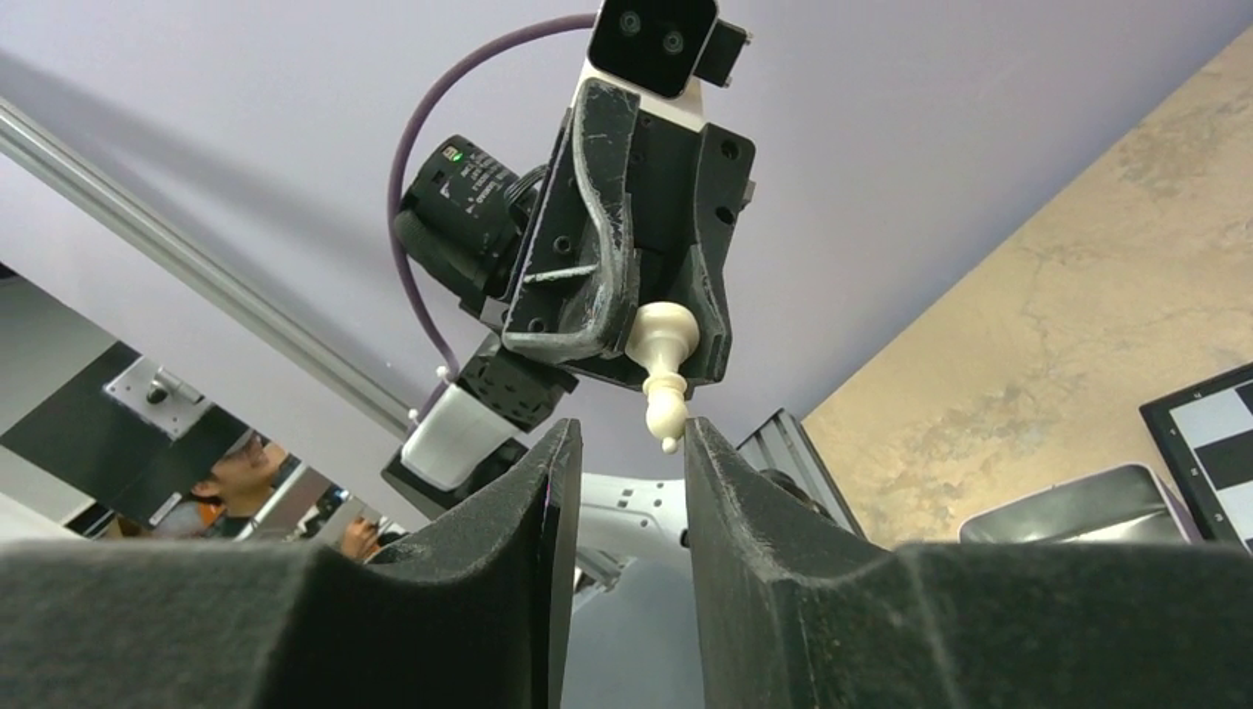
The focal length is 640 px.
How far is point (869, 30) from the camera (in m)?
0.602
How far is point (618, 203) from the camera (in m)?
0.192
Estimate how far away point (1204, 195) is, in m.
0.498
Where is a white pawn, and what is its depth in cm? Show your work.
Location: (664, 338)
Edges: (650, 431), (667, 303)
Size in the image = √((667 - 650)² + (431 - 303)²) = 129 px
Real size ≈ 3.1 cm
Distance = focal length · real size / size in the image = 640 · 3.1 / 129 = 15.4 cm
